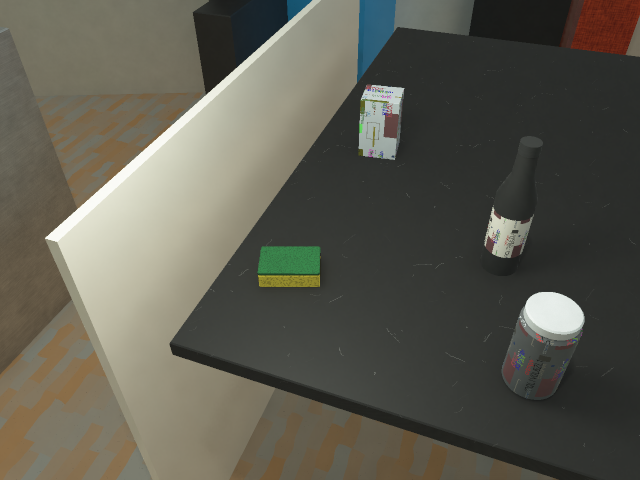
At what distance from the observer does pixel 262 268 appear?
0.875 metres

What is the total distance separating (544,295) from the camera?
2.245 ft

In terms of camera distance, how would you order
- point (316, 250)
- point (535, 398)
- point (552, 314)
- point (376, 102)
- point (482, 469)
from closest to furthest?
point (552, 314) < point (535, 398) < point (316, 250) < point (376, 102) < point (482, 469)

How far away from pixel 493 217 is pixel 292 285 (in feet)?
1.070

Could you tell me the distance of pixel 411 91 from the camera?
1.388 meters

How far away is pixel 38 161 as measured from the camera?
179.3 centimetres

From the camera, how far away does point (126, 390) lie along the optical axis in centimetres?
96.5

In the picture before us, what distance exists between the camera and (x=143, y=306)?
956 millimetres

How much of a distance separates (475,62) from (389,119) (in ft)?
1.811

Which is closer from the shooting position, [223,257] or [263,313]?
[263,313]

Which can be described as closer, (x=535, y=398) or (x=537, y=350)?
(x=537, y=350)

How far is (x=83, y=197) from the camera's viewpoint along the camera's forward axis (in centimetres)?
257.5

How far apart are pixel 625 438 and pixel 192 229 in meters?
0.763

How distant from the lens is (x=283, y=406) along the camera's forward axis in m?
1.744

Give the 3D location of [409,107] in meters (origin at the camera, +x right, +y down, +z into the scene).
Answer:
(0.212, -0.313, 1.326)

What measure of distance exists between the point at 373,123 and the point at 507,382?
581 mm

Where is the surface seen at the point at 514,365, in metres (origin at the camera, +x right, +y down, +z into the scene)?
(0.247, 0.159, 0.712)
